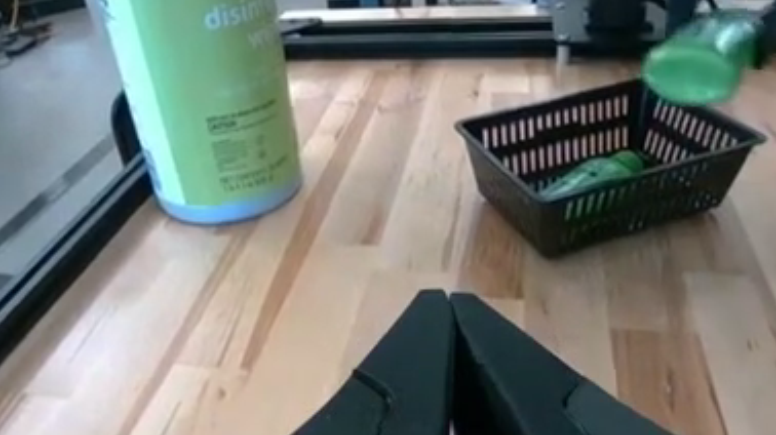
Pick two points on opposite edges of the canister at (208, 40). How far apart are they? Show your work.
Actual span ≈ 10.2 cm
Edge pixels: (115, 58), (278, 27)
Apparent span = sqrt((278 - 115)^2 + (58 - 27)^2) = 166 px
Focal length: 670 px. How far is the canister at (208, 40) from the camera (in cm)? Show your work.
Depth = focal length * actual span / apparent span = 670 * 10.2 / 166 = 41.2 cm
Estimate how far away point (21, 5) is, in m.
4.37
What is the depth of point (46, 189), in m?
2.50
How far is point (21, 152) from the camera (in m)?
2.81
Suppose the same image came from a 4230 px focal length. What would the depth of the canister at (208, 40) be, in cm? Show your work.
Depth = focal length * actual span / apparent span = 4230 * 10.2 / 166 = 259.9 cm
